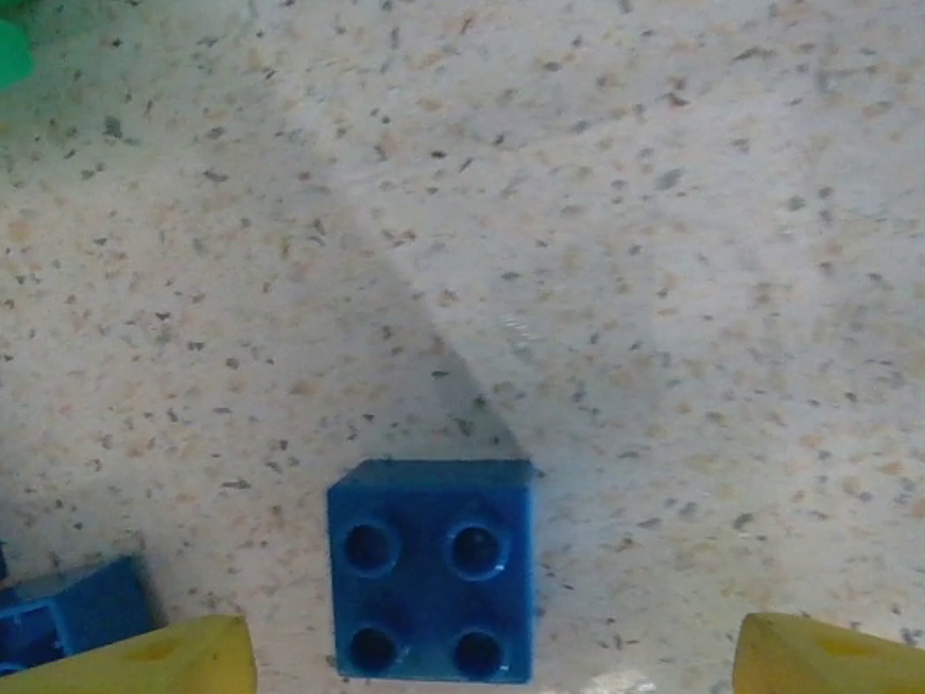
To put the blue brick seen at <50, 617> on the opposite side of the blue lego seen at <431, 535> in the camera's view, should it be moved right or left?
A. right
B. left
A
For the blue lego seen at <431, 535> to have a smaller x coordinate than the blue brick seen at <50, 617>, which way must the x-axis increase across the image: right or left?
A. left
B. right
A
